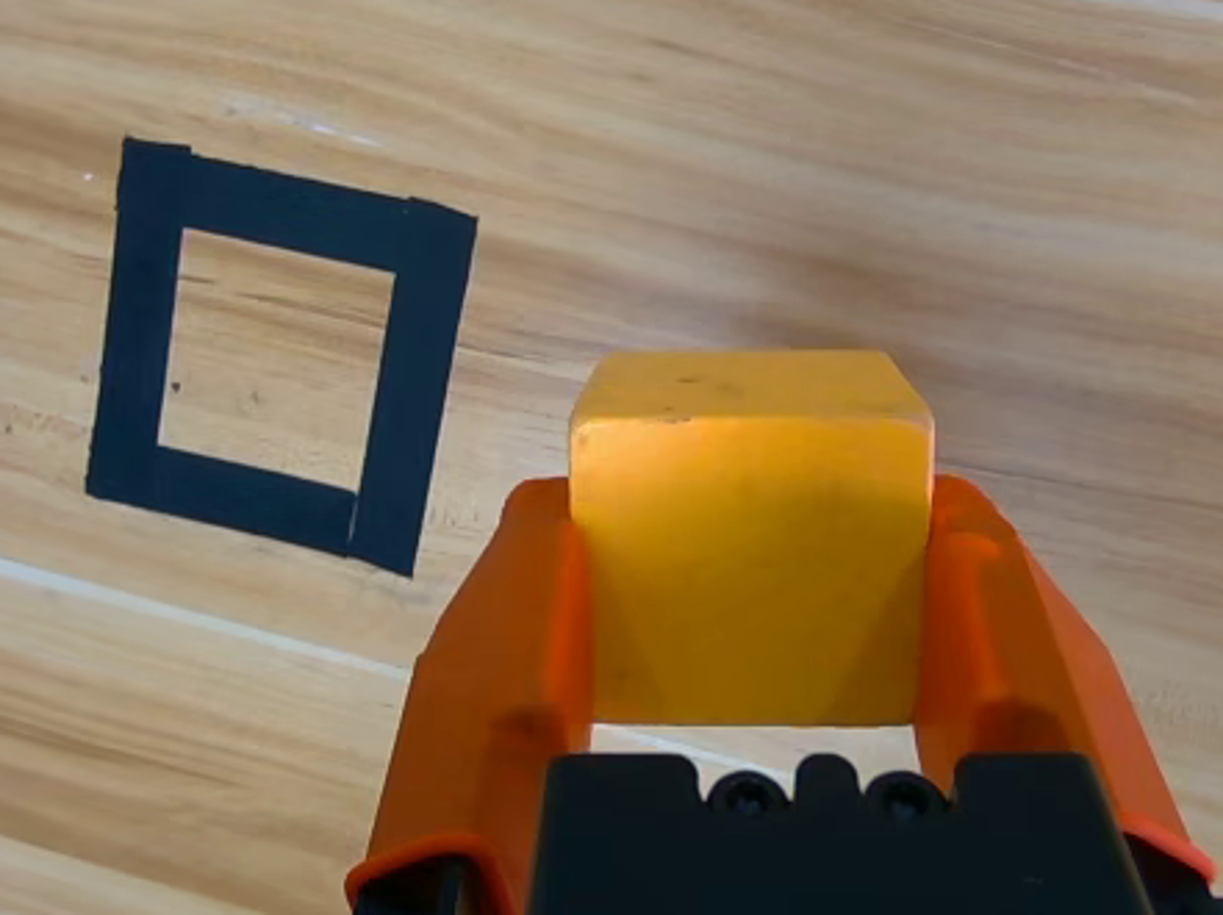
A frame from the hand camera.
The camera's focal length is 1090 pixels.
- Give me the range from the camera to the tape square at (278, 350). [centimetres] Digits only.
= 30.0
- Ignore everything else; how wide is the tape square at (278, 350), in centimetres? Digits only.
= 10.1
